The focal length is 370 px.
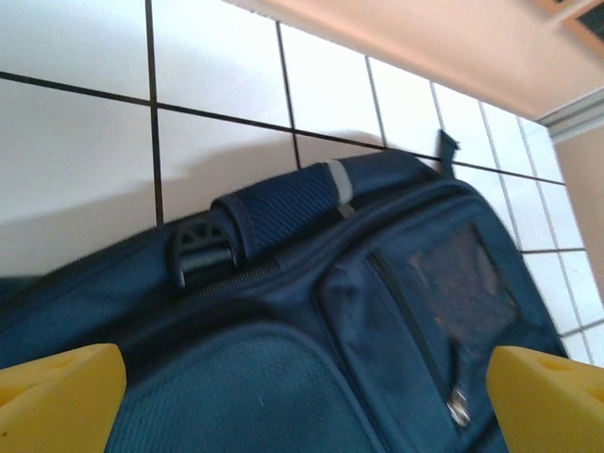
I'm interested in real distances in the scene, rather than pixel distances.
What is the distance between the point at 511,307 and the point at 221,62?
26.2 centimetres

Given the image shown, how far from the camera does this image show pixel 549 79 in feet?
1.623

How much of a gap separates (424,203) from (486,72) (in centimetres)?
29.6

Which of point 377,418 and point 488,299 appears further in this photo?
point 488,299

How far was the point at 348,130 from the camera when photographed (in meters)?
0.311

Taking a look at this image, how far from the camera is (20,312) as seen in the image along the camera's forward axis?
0.139 meters

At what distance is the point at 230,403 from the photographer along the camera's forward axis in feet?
0.483

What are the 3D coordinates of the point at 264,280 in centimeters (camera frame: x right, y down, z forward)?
(-1.7, 2.5, 17.9)

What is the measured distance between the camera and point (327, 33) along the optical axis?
0.327 m

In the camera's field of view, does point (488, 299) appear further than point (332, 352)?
Yes

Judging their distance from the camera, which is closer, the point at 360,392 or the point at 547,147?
the point at 360,392

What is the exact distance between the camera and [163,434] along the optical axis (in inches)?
5.27

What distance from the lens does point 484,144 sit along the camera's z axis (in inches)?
17.50

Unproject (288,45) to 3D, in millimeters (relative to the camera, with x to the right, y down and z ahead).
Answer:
(-9, -146, 296)

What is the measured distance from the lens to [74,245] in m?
0.176

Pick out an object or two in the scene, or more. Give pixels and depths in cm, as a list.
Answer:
- carry handle [283,212]: 20.6 cm

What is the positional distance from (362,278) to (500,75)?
15.91 inches

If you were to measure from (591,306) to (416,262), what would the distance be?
1.420 feet
